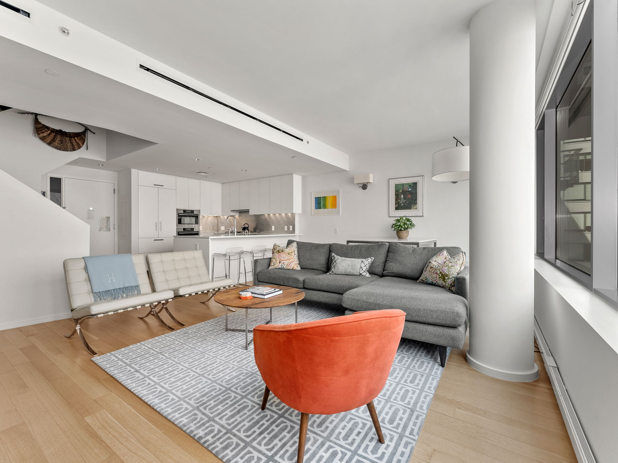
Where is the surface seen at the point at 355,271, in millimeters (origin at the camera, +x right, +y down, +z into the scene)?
(617, 534, 3986)

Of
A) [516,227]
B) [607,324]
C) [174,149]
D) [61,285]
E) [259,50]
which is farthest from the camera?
[174,149]

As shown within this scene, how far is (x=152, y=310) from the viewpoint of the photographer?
333 centimetres

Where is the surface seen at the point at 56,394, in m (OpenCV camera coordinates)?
(-1.74, 1.12, 1.94)

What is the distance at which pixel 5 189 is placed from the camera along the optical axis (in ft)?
10.8

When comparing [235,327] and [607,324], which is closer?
[607,324]

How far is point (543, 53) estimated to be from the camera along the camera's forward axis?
2.89m

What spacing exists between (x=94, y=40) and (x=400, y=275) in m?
3.98

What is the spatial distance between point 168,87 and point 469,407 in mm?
3812

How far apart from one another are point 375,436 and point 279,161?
5.06 m

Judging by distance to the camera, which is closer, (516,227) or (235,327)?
(516,227)

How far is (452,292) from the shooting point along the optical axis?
3023mm

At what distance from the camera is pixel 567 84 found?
3030 millimetres

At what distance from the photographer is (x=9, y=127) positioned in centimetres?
456

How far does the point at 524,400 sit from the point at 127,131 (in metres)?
5.05

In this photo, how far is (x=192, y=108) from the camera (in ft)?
10.8

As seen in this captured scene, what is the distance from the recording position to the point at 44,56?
7.27ft

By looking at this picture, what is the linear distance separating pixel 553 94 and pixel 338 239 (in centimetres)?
455

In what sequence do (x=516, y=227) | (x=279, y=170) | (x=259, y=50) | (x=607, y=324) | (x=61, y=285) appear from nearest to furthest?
(x=607, y=324) → (x=516, y=227) → (x=259, y=50) → (x=61, y=285) → (x=279, y=170)

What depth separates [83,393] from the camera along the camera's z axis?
6.46 ft

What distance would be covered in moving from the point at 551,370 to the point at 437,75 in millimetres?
3060

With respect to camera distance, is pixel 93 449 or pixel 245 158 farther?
pixel 245 158

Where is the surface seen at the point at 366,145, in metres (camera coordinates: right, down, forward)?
(1.16, -1.77, 6.13)
